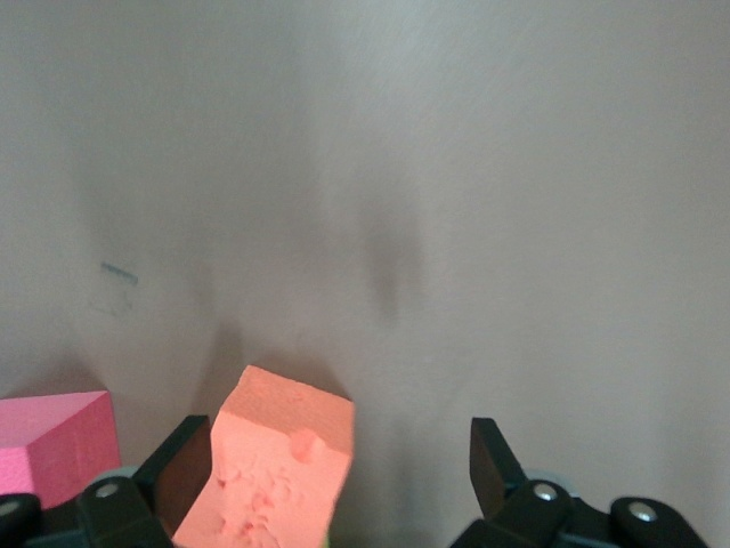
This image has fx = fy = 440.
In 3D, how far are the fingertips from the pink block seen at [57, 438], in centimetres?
Around 12.9 centimeters, I'd say.
